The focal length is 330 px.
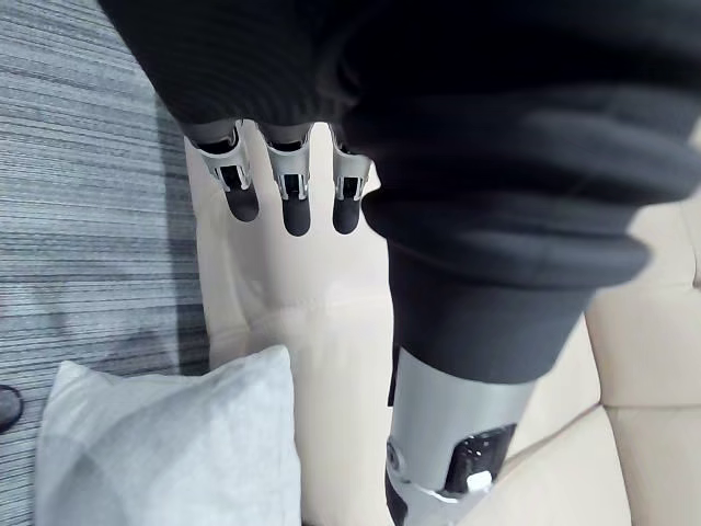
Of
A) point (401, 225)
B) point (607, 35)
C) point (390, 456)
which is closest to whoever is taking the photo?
point (607, 35)

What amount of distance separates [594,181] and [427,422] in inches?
2.37

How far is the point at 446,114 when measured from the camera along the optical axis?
2.00 inches

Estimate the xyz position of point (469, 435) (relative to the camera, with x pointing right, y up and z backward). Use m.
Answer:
(0.025, -0.037, -0.075)

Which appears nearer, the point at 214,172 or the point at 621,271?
the point at 621,271

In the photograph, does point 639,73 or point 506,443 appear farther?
point 506,443

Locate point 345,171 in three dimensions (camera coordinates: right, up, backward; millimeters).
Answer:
(-6, 45, -148)

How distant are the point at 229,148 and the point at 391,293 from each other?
95 millimetres

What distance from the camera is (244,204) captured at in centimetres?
19.8

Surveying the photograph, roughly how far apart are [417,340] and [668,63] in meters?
0.059

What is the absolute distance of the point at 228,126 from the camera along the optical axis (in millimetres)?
108

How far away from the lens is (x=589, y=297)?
0.069m

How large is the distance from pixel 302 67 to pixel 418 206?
0.125 feet

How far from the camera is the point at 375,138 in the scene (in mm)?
63

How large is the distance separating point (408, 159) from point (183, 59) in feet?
0.171

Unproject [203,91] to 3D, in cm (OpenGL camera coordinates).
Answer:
(-3.8, 4.5, -8.2)

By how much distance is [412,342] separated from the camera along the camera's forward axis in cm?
7.4

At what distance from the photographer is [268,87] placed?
77 millimetres

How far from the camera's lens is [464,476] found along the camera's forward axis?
0.268 feet

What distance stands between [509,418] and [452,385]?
0.073ft

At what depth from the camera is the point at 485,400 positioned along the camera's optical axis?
67 mm

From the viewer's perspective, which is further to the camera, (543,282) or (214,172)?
(214,172)

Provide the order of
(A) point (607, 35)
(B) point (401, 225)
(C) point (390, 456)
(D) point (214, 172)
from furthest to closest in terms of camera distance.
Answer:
(D) point (214, 172) → (C) point (390, 456) → (B) point (401, 225) → (A) point (607, 35)
